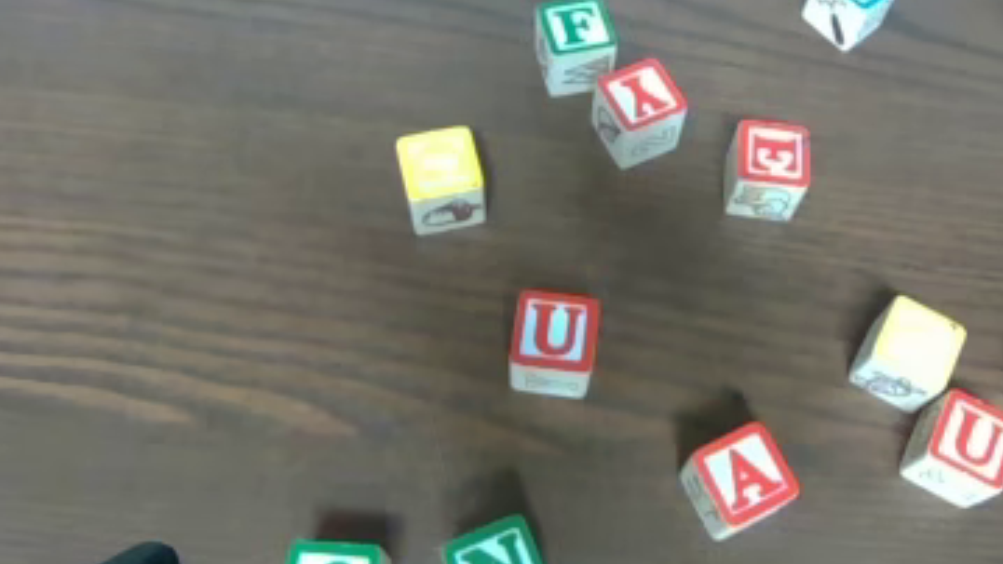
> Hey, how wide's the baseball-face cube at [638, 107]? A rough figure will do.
4 centimetres, roughly.
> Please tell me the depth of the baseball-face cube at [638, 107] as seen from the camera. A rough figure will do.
38 centimetres.
